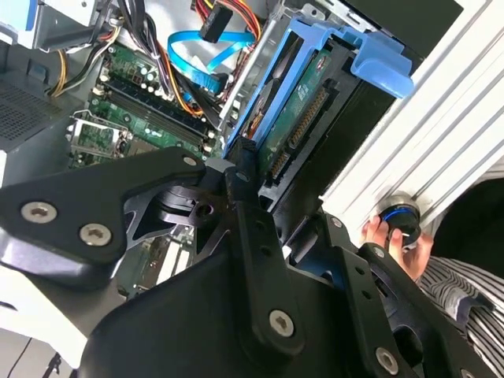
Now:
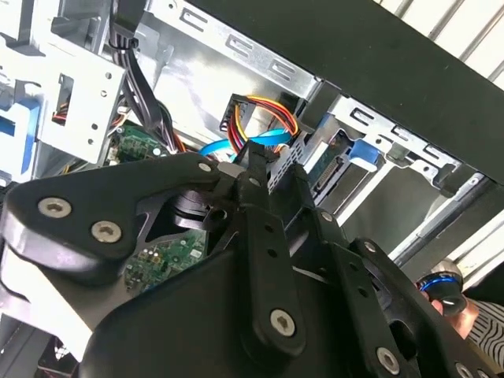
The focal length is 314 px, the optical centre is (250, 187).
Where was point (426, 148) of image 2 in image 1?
[350, 14]
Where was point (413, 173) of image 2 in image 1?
hidden
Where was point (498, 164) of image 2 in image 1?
[406, 28]
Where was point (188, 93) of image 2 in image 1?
[173, 19]
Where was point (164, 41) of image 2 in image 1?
out of view
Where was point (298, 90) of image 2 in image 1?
out of view
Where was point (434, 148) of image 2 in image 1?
[356, 14]
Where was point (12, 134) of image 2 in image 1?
out of view
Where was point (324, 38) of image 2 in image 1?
out of view
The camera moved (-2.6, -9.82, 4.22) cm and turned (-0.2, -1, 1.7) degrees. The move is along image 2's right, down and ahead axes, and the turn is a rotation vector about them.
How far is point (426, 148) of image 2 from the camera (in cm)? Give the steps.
In image 1: (350, 14)
Lens distortion: small
Corrected for the turn = (350, 14) rotated by (0.2, 1, -1.7) degrees = (351, 9)
Shift in y = 9 - 148 = -139 px
Pixels from centre = 9 - 187 = -178 px
Depth = (focal length * move down - pixels from centre * move ahead) / shift = (314 * (-9.82) - (-178) * 4.22) / (-139) = (-3083.48 - (-751.16)) / (-139) = -2332.32 / (-139) = 16.8 cm
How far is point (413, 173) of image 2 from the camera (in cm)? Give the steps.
In image 1: hidden, so can't triangulate
Estimated depth: about 24.7 cm
